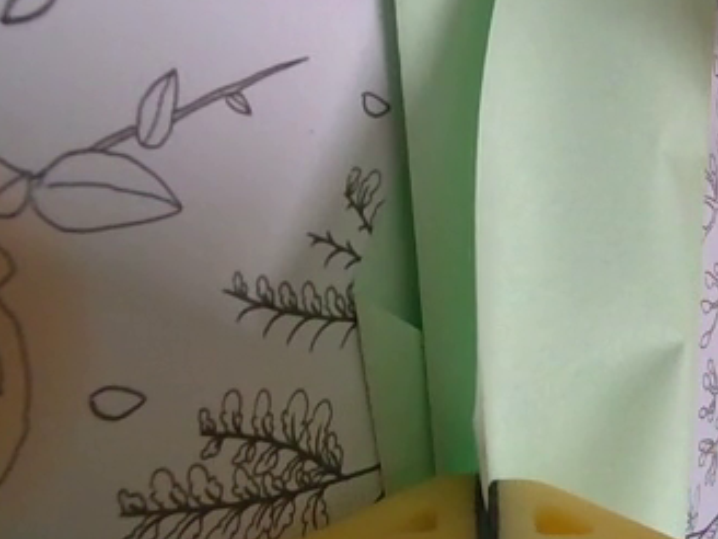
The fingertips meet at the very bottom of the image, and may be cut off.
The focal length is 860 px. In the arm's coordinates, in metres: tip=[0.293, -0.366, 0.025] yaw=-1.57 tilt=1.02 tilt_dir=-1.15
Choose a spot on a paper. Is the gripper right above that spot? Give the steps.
Paper: pixel (596, 93)
Going straight down, the gripper lands at: (419, 502)
Error right in the picture ≈ 0.031 m
Error up in the picture ≈ 0.048 m
Picture right, in the arm's axes = (cos(yaw), sin(yaw)) = (cos(-1.57), sin(-1.57)) = (0.001, -1.000)
Picture up, in the arm's axes = (-sin(yaw), cos(yaw)) = (1.000, 0.001)
Move = error right * picture right + error up * picture up = 0.031 * (0.001, -1.000) + 0.048 * (1.000, 0.001) = (0.048, -0.031) m
New position = tip + move = (0.293, -0.366) + (0.048, -0.031) = (0.341, -0.397) m
Distance to move = sqrt(0.048^2 + (-0.031)^2) = 0.057 m
Lined up (within 0.02 m)? 0.057 >= 0.02, so no
